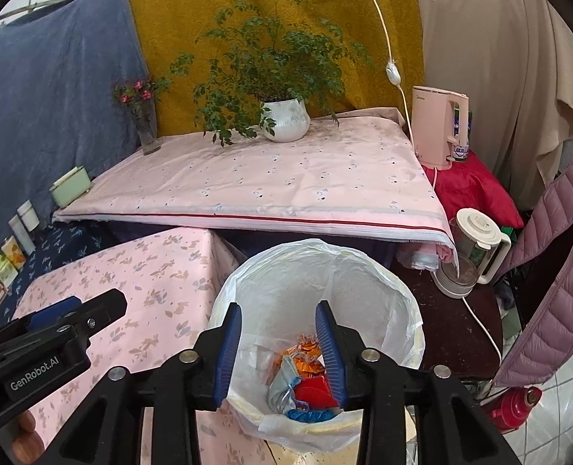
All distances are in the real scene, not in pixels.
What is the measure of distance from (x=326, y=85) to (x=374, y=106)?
0.341 meters

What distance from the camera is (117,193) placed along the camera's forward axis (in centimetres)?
66.3

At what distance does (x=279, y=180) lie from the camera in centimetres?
51.4

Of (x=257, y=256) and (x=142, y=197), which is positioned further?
(x=142, y=197)

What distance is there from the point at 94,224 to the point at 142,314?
2.241 feet

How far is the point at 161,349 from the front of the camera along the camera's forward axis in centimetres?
25.8

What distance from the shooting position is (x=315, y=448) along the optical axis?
19.7 centimetres

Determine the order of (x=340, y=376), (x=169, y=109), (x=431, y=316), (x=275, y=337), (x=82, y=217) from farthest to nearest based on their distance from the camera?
(x=169, y=109), (x=82, y=217), (x=431, y=316), (x=275, y=337), (x=340, y=376)

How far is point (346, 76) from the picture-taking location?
2.422ft

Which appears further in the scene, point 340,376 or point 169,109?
point 169,109

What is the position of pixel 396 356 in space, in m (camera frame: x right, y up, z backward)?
(0.129, -0.141, -0.237)

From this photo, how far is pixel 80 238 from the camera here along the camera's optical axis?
0.668 metres

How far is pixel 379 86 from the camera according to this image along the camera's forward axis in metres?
0.725

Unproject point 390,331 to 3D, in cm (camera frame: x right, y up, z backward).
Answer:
(13.8, -12.8, -28.2)

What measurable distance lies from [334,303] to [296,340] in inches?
4.75

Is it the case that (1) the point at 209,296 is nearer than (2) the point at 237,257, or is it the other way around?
(1) the point at 209,296

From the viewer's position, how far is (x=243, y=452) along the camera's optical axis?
202mm

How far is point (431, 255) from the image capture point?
1.170 ft

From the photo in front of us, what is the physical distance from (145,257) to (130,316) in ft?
0.476

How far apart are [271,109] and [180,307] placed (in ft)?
1.966

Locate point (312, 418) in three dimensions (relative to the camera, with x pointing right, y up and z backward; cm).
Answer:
(4.2, -27.6, -28.8)

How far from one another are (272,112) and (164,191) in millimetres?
383

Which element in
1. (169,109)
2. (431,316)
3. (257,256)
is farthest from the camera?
(169,109)
